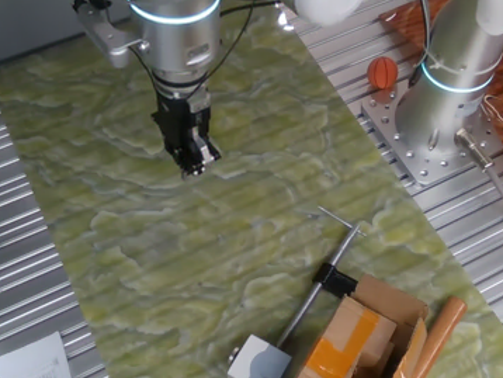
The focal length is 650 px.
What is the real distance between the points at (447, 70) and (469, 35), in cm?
8.3
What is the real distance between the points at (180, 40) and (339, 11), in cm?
17.7
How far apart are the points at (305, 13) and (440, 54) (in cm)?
44.4
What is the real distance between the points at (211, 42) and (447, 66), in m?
0.457
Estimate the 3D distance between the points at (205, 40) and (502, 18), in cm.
46.2
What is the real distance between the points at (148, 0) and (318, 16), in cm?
17.7
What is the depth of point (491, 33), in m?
0.964
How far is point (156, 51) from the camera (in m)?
0.725
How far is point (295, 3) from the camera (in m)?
0.654
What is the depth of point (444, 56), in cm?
103.1
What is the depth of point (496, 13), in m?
0.920
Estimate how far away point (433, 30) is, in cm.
103.5
